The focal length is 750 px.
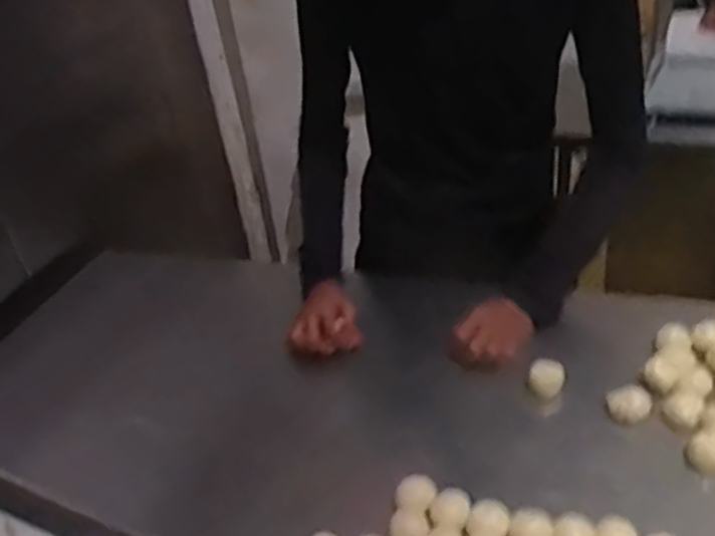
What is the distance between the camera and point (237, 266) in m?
1.430

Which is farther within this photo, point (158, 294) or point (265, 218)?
point (265, 218)

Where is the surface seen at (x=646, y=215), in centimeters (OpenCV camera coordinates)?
(69.8, -12.7, 181.8)

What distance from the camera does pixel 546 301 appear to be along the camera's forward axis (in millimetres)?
1003

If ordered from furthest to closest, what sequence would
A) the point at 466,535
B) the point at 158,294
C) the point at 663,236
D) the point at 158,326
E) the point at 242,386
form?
the point at 663,236
the point at 158,294
the point at 158,326
the point at 242,386
the point at 466,535

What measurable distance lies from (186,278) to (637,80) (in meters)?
0.844

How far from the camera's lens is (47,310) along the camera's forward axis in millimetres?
1276

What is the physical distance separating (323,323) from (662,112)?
2.499ft

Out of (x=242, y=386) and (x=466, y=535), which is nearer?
(x=466, y=535)

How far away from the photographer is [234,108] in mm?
1813

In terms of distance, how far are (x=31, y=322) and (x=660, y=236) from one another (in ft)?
4.666

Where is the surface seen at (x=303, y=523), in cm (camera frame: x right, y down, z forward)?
(-6.5, 31.0, 91.4)

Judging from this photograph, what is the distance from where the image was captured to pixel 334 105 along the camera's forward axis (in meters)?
1.210

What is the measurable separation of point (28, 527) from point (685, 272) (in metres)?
1.611

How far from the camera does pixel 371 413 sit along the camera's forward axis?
0.959 meters

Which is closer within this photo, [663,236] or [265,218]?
[663,236]

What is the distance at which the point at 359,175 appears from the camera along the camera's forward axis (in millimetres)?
1191

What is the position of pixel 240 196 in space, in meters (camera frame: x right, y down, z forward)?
(-0.318, -0.195, 2.048)

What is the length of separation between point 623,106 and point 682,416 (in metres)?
0.409

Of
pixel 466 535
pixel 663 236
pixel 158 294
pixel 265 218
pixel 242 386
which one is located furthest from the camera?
pixel 265 218

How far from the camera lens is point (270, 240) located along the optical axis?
7.115ft

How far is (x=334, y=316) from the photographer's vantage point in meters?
1.060

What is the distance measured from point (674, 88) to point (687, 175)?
1.462 ft
